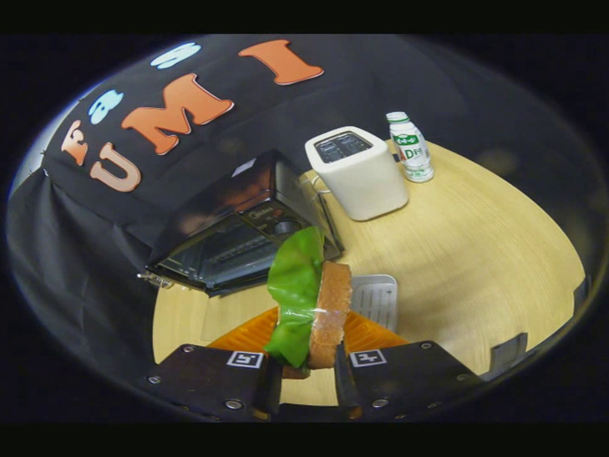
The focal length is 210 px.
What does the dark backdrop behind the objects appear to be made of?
Black fabric

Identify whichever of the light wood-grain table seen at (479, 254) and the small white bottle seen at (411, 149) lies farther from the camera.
It would be the small white bottle.

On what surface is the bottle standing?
A light wood-grain table

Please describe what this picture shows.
A gripper holds a piece of bread with a green leaf in front of a black oven, a white appliance and a white and green bottle, with large decorative letters on the dark backdrop behind them.

